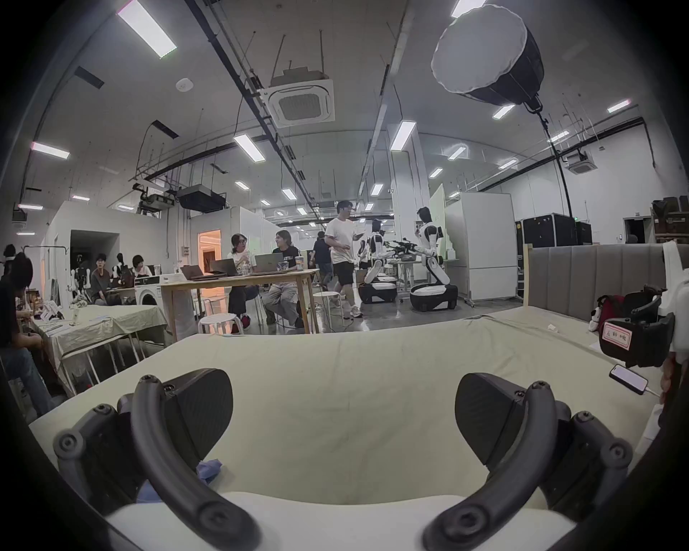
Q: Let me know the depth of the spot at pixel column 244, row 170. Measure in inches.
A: roughly 265.7 in
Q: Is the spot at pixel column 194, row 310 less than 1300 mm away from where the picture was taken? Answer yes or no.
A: no
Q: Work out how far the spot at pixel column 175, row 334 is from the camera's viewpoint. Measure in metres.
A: roughly 1.685 m
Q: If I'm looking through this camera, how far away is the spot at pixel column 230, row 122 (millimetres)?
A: roughly 3547 mm
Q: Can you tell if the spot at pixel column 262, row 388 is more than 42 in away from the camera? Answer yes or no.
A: no
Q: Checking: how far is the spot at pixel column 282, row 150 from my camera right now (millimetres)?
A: roughly 4670 mm
